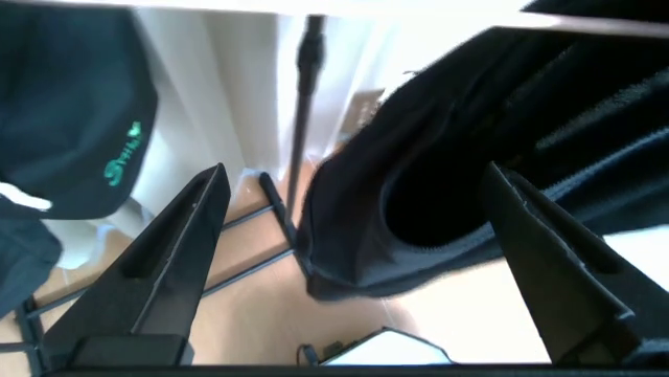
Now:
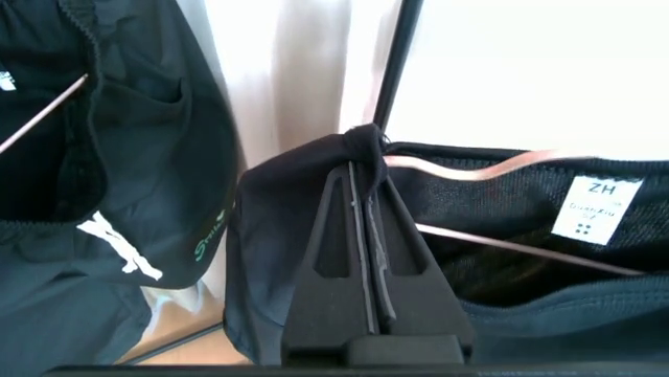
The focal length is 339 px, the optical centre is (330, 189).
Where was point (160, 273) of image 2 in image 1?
[48, 203]
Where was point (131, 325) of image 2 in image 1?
[32, 264]
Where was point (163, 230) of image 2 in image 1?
[40, 149]
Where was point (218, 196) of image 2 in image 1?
[122, 105]
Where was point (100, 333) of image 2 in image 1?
out of view
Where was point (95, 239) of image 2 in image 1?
out of view
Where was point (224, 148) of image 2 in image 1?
[116, 39]
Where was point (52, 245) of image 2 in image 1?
out of view
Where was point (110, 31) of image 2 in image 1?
out of view
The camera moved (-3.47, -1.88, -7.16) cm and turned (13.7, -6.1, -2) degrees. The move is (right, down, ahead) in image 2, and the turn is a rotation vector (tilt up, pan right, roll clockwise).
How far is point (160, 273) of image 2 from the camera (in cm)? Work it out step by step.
Match in image 1: (48, 203)
Lens distortion: small
With the camera's turn undone = (48, 203) rotated by (-13.7, 6.1, 2) degrees = (94, 273)
Parallax in x = 94 − 160 = -66 px
Pixels from centre = 94 − 330 = -236 px
Depth = (focal length × move right − pixels from centre × move ahead) ÷ parallax = (339 × (-3.47) − (-236) × (-7.16)) ÷ (-66) = (-1176.33 − 1689.76) ÷ (-66) = -2866.09 ÷ (-66) = 43.4 cm
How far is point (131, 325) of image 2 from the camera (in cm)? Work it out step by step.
Match in image 1: (32, 264)
Lens distortion: small
With the camera's turn undone = (32, 264) rotated by (-13.7, 6.1, 2) degrees = (67, 335)
Parallax in x = 67 − 131 = -64 px
Pixels from centre = 67 − 330 = -263 px
Depth = (focal length × move right − pixels from centre × move ahead) ÷ parallax = (339 × (-3.47) − (-263) × (-7.16)) ÷ (-64) = (-1176.33 − 1883.08) ÷ (-64) = -3059.41 ÷ (-64) = 47.8 cm
